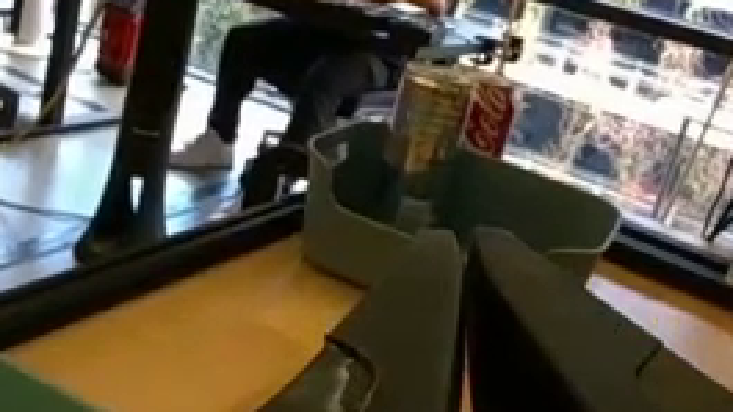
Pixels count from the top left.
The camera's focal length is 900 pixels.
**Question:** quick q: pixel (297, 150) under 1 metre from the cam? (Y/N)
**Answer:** Y.

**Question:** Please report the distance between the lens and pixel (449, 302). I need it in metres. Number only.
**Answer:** 0.084

